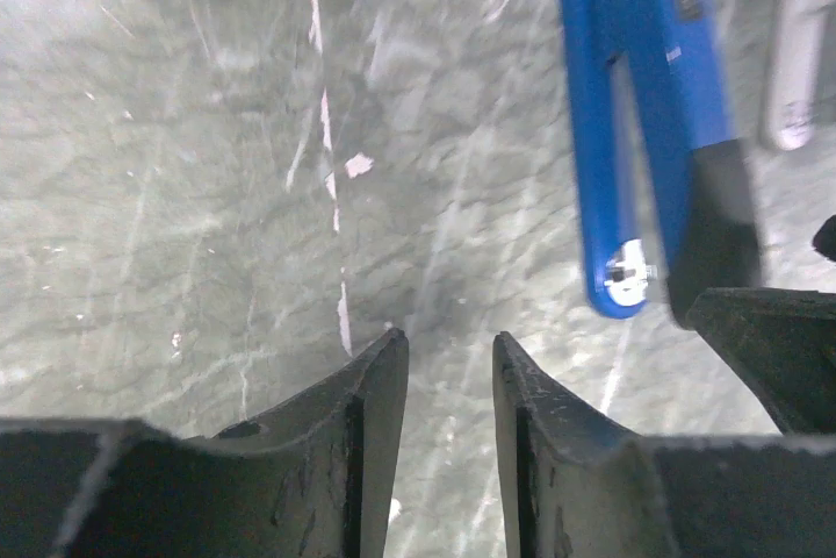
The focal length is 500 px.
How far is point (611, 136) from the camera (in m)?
0.19
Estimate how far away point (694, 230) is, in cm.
16.3
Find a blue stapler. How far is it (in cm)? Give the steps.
Position in the image: (649, 35)
Opposite edges: (576, 168), (744, 153)
Size in the image = sqrt((744 - 576)^2 + (168 - 153)^2) = 169 px
Actual size: about 5.9 cm
Distance from the camera = focal length * actual size / size in the image = 500 * 5.9 / 169 = 17.5 cm
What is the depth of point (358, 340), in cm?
16.8
